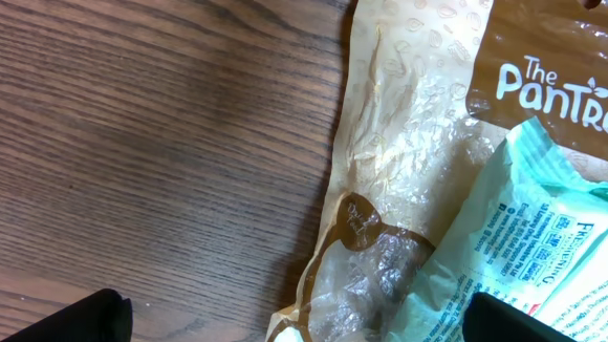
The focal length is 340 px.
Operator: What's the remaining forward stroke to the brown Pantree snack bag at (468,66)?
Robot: 4.8 centimetres
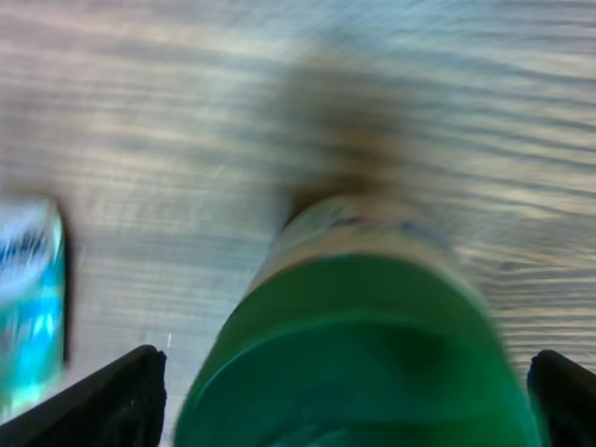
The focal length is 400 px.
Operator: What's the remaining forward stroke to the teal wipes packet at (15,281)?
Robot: 3.4 centimetres
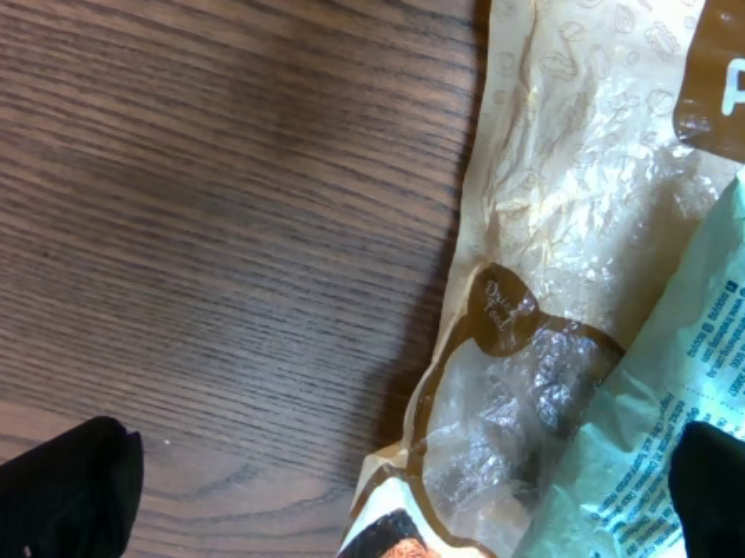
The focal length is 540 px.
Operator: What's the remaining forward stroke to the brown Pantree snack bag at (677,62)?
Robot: 4.8 centimetres
